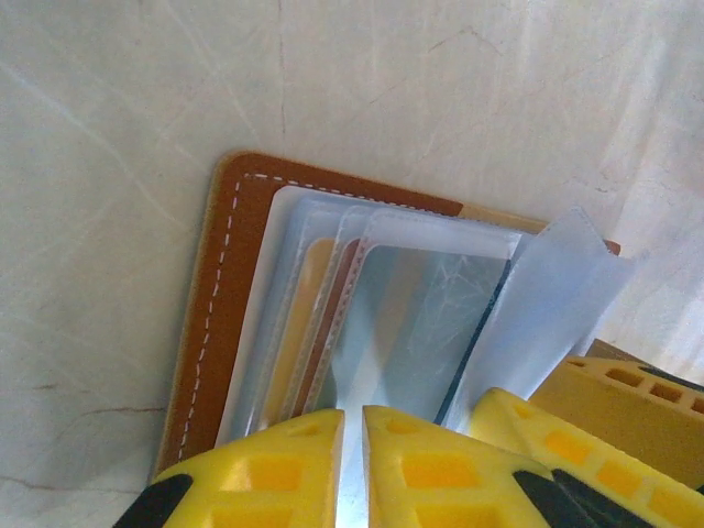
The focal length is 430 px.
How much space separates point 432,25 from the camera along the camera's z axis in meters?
0.08

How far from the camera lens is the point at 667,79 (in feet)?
0.45

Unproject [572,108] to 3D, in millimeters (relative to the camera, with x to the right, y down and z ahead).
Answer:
(61, -42, 114)

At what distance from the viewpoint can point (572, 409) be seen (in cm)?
14.5

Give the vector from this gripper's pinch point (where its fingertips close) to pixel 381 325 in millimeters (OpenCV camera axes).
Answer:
(7, -21, 7)

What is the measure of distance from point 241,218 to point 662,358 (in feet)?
1.24

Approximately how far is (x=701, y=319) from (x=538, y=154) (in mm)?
348

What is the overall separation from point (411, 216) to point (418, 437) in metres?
0.04

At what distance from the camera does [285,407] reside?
0.09m

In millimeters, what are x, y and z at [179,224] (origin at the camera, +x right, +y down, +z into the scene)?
(-26, -6, 67)

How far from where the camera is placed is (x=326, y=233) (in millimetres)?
81

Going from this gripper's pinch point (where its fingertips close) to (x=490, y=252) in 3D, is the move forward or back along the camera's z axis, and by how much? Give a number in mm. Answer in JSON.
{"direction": "forward", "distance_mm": 21}

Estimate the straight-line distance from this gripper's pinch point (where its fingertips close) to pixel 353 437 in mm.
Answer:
18

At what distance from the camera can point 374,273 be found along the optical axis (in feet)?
0.30

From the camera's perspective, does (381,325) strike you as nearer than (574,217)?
Yes

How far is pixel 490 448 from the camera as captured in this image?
0.07 meters

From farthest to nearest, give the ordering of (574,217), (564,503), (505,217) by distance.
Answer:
(574,217) > (505,217) > (564,503)

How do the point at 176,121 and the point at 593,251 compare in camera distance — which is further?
the point at 593,251

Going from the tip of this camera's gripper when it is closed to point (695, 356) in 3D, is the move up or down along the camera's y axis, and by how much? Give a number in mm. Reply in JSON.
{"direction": "down", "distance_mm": 54}

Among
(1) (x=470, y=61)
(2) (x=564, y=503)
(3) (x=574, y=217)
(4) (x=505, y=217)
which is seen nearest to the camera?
(2) (x=564, y=503)

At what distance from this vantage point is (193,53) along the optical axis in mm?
58

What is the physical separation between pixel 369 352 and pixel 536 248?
6.1cm

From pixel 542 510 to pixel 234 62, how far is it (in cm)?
7.3

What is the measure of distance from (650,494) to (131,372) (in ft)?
0.37

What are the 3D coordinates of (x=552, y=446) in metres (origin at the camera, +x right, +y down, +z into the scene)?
(0.053, 0.046, 0.109)

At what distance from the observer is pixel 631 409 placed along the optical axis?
13.2cm

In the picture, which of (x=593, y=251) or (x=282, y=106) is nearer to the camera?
(x=282, y=106)
